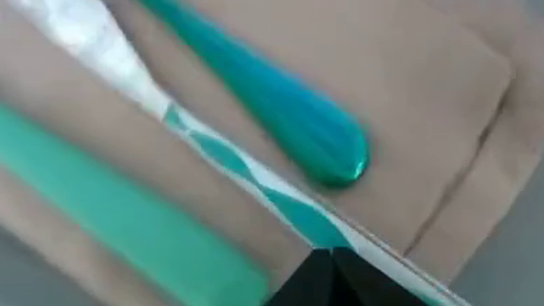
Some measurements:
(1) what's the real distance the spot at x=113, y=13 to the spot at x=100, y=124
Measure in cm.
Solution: ~3.2 cm
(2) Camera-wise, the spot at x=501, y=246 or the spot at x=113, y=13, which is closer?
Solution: The spot at x=501, y=246 sits closer.
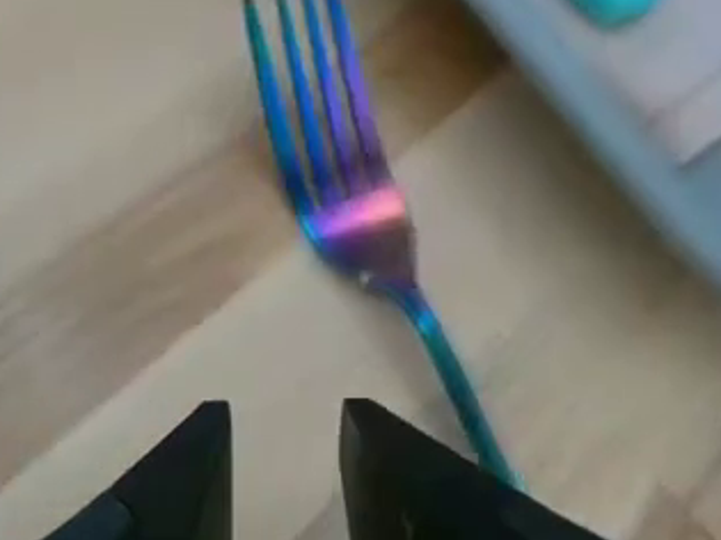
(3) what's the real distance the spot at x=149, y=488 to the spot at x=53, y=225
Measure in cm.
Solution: ~9.1 cm
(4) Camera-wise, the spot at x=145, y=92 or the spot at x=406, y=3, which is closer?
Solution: The spot at x=145, y=92 sits closer.
